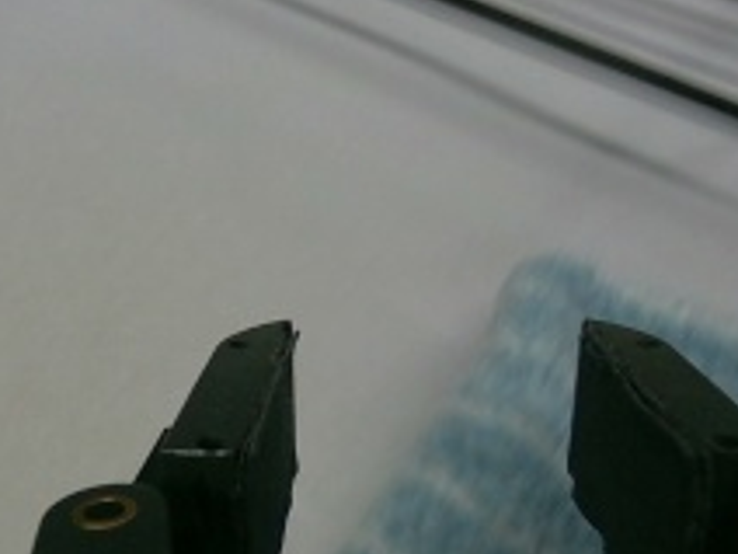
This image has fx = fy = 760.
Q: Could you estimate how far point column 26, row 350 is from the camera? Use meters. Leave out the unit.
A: 0.175
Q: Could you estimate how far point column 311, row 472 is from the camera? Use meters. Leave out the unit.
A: 0.149
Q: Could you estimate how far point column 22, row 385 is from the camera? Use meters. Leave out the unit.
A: 0.169
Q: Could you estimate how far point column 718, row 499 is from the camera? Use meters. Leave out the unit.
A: 0.068
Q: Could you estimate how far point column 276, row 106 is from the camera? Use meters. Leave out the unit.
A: 0.215
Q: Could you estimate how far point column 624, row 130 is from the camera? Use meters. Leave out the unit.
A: 0.195
